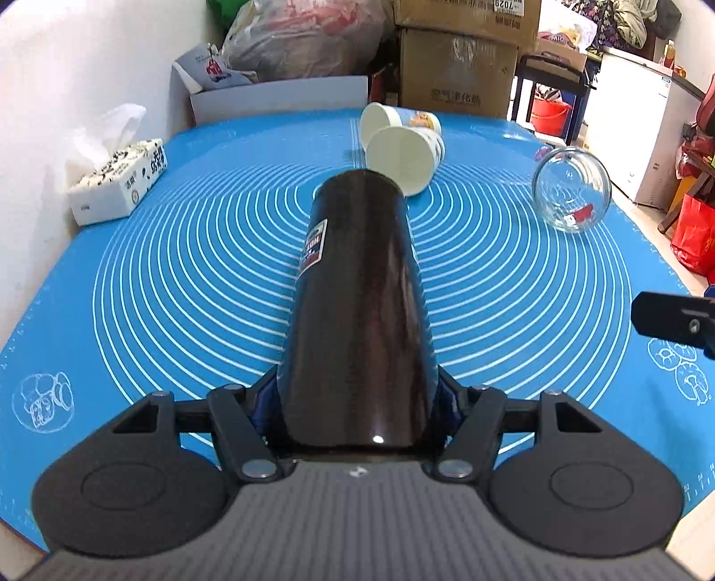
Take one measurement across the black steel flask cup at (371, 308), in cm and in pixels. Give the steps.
Real size: about 5.4 cm
Endpoints: (292, 308), (425, 309)
Apparent size = sqrt((425 - 292)^2 + (309 - 308)^2) = 133 px
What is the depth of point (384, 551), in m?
0.039
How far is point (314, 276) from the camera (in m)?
0.139
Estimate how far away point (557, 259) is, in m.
0.251
